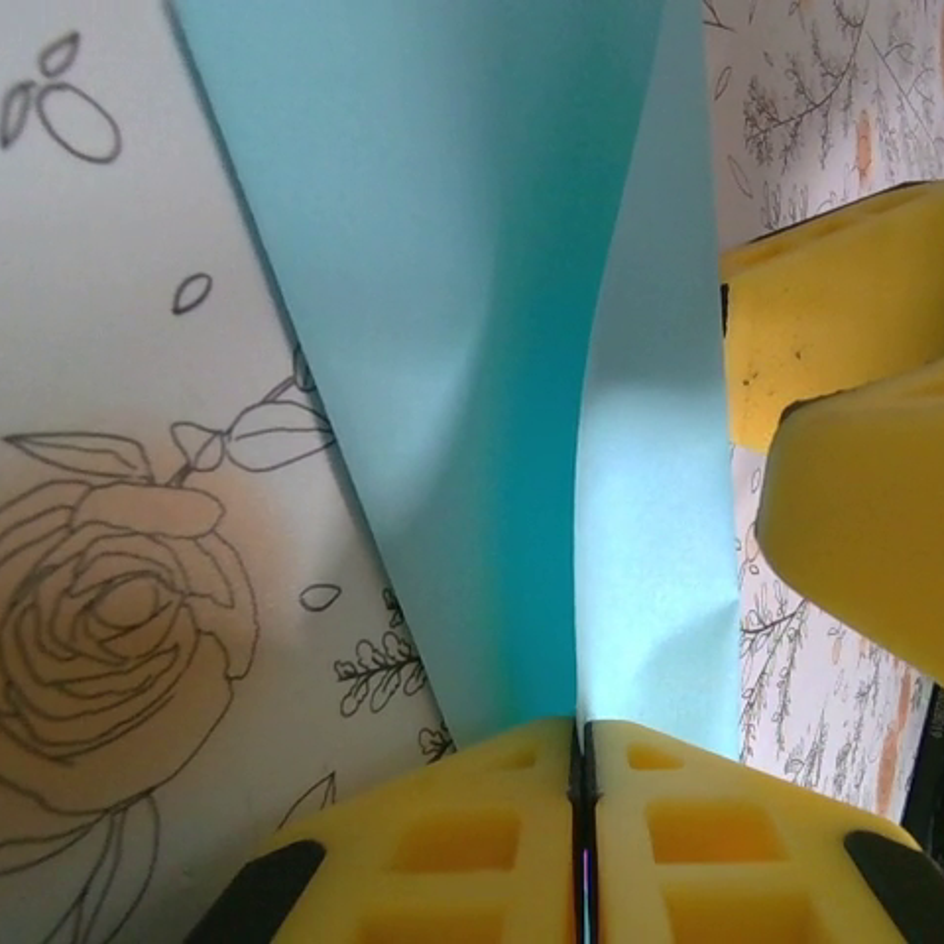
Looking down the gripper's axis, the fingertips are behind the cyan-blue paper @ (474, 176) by 1.8 centimeters.
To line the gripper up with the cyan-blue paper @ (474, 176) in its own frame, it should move 1.2 centimeters to the left and 6.5 centimeters up.
